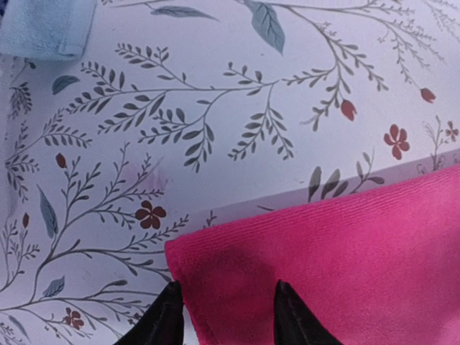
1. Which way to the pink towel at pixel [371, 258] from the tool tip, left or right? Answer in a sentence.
From the hand's current position, the pink towel at pixel [371, 258] is to the right.
